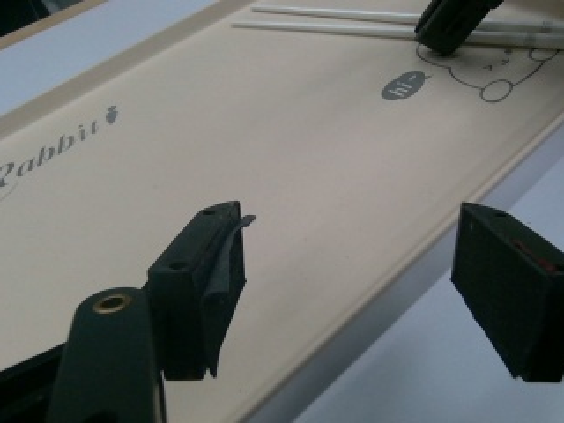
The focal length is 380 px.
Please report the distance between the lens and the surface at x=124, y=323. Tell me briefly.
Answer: Approximately 6.5 centimetres.
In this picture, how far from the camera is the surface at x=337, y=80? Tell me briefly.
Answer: Close to 28.5 centimetres.
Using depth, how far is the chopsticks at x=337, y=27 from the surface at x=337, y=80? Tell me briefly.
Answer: About 6.7 centimetres apart.
